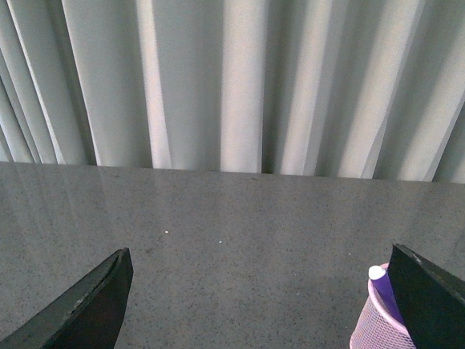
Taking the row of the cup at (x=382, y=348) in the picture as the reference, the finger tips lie above it.
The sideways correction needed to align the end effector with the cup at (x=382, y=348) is 13.1 cm right.
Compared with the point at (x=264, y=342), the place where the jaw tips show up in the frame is higher.
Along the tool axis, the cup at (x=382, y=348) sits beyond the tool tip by 9.8 cm.
